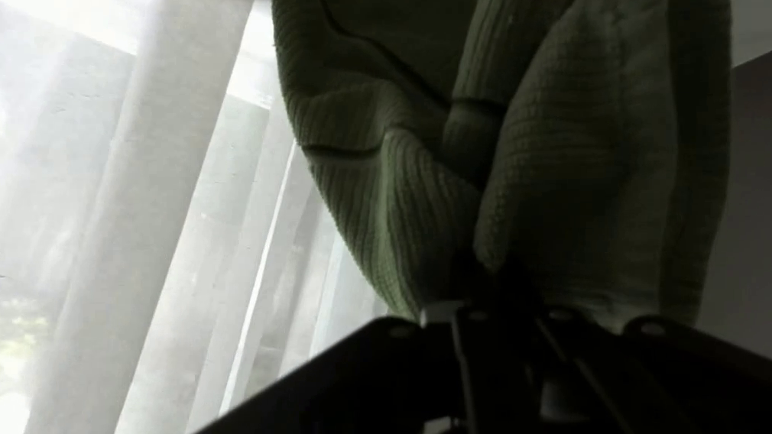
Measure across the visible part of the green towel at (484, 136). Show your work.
Actual size ≈ 13.2 cm
Edges: (296, 136), (728, 136)
Size in the image = 728 - 296 = 432 px
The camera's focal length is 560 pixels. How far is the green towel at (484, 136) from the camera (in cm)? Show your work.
Depth = focal length · actual size / size in the image = 560 · 13.2 / 432 = 17.1 cm
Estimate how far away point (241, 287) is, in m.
0.707
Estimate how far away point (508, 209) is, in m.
0.151
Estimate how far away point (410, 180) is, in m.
0.159
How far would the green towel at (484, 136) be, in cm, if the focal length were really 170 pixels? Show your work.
Depth = focal length · actual size / size in the image = 170 · 13.2 / 432 = 5.2 cm
